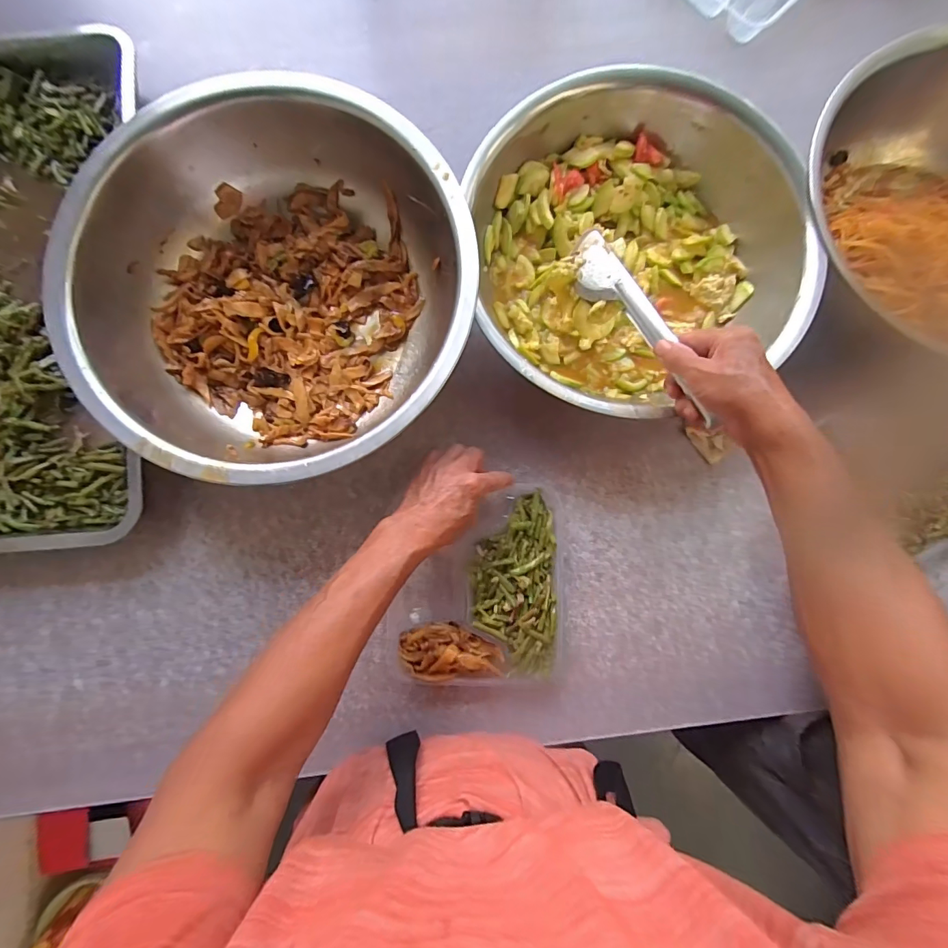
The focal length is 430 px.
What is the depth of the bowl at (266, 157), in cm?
44.6
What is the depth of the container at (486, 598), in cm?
47.6
